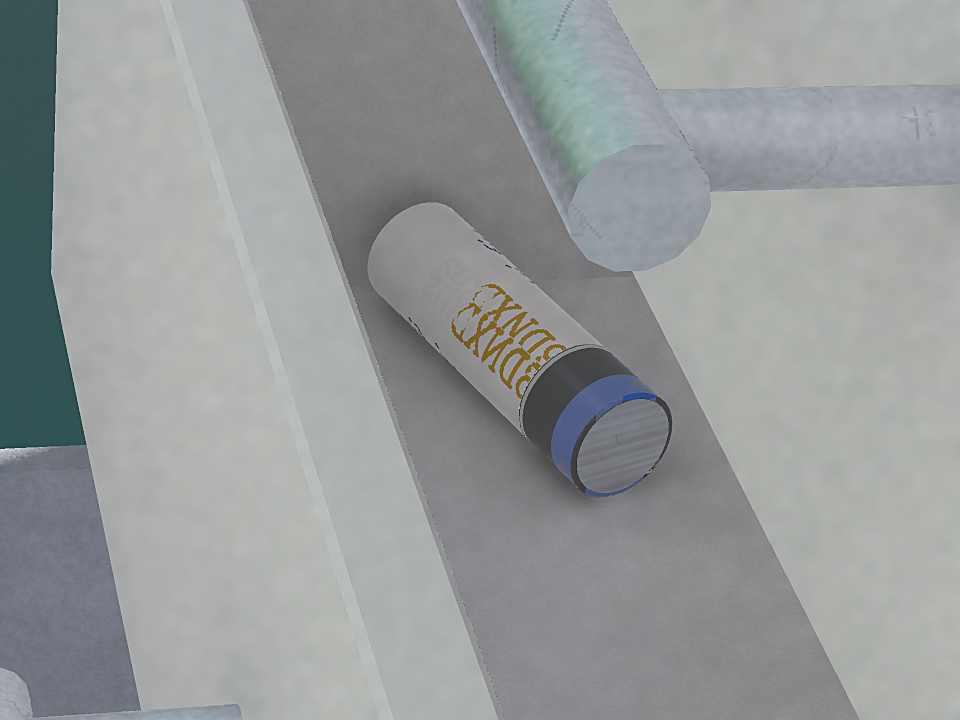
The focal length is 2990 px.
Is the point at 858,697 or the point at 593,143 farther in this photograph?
the point at 858,697

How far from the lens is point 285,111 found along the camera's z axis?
1.262ft

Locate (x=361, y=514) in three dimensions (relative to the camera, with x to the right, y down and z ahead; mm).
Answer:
(-12, 16, 311)

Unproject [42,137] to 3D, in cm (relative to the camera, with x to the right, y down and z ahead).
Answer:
(-13.9, -7.1, 95.2)

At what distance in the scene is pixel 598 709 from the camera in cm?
46.9

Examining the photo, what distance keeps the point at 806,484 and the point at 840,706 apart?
20.7 centimetres

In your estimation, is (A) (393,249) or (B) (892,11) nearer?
(B) (892,11)

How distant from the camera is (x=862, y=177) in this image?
23.1cm

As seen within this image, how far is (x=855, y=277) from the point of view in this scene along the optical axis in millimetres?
261

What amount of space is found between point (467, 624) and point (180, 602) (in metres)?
0.122

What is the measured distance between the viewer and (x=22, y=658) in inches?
23.58

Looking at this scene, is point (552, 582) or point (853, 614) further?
point (552, 582)

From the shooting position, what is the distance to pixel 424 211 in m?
0.552

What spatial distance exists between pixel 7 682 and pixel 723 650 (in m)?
0.154

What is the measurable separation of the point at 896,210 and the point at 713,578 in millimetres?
254

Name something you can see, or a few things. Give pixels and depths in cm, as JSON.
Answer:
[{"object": "battery", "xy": [520, 350], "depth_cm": 52.1}]

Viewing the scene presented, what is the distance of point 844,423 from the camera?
265mm

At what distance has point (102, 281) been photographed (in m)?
0.485
